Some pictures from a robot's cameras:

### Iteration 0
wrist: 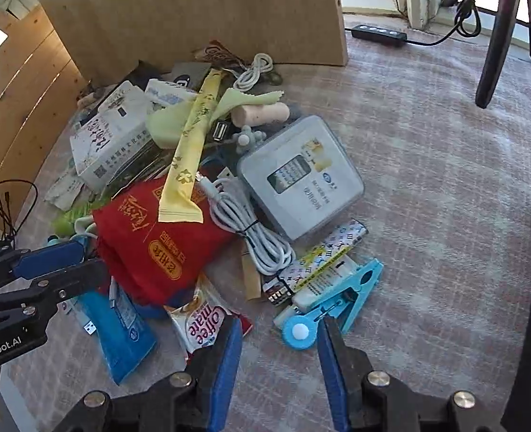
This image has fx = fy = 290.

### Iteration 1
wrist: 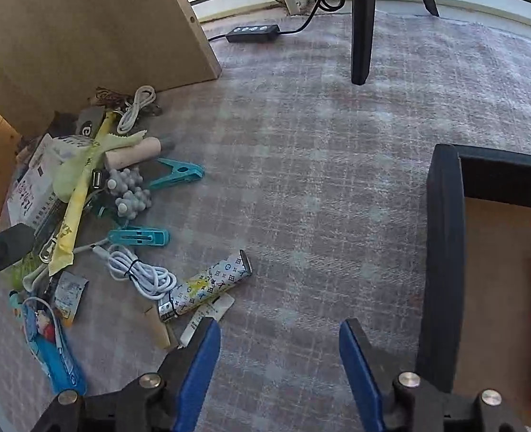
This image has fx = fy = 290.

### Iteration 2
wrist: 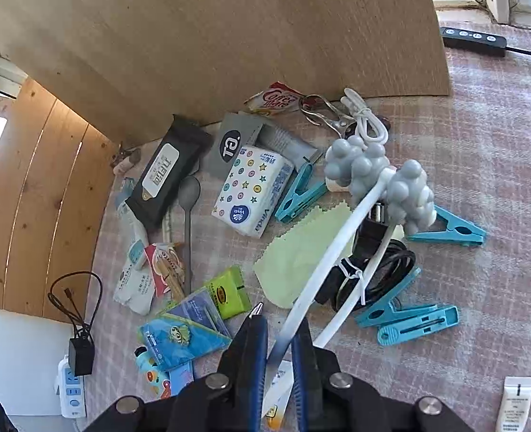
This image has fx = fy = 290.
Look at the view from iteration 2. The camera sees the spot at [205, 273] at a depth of 29.1 cm.
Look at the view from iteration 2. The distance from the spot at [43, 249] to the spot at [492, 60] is 67.5 cm.
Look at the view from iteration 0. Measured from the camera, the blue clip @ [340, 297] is 17.5 cm away.
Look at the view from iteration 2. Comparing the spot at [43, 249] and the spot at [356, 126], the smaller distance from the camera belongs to the spot at [356, 126].
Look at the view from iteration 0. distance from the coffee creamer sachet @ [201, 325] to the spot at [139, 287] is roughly 5.7 cm
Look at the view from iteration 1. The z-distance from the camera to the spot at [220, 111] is 26.5 cm.
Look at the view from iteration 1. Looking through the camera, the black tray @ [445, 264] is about 11.6 cm away.
